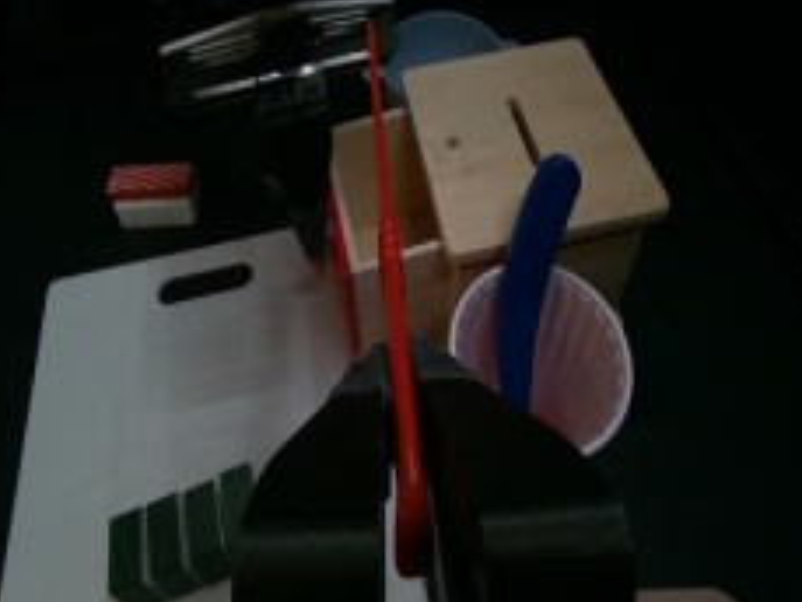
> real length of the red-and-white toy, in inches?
2.9 inches
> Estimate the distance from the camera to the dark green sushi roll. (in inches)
13.2 inches
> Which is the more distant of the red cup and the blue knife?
The red cup
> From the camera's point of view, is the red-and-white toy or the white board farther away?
The red-and-white toy
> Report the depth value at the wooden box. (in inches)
14.9 inches
